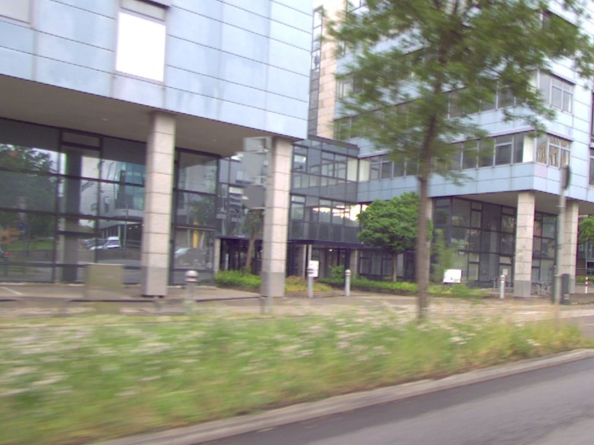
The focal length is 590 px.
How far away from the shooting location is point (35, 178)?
2397cm

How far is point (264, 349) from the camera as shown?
725cm

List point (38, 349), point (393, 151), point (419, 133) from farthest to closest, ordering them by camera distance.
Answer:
point (393, 151), point (419, 133), point (38, 349)

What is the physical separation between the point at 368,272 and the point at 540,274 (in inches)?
522

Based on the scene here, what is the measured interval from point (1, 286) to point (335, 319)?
17.2 meters

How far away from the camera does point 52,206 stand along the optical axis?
24292mm

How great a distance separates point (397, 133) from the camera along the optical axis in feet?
28.3

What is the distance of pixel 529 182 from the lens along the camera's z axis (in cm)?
3340

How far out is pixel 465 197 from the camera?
3910 centimetres

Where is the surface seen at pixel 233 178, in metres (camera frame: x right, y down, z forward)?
(-4.09, -2.78, 39.36)

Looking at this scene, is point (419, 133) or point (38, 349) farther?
point (419, 133)

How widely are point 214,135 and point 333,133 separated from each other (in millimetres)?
16097

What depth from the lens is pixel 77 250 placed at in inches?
990

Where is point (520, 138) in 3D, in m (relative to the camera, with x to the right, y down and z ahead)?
(14.01, -5.03, 36.83)

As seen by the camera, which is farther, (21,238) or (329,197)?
(329,197)

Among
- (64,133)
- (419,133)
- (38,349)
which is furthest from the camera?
(64,133)

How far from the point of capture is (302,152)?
42.6 meters

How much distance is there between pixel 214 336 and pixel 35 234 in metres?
19.6

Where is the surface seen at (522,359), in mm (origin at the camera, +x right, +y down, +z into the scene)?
(3060, 1790, 7790)

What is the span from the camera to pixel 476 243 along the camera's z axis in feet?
131

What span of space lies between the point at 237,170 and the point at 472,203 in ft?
52.2

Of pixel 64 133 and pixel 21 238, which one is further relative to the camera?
pixel 64 133

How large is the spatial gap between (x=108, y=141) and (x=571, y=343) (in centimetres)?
2140
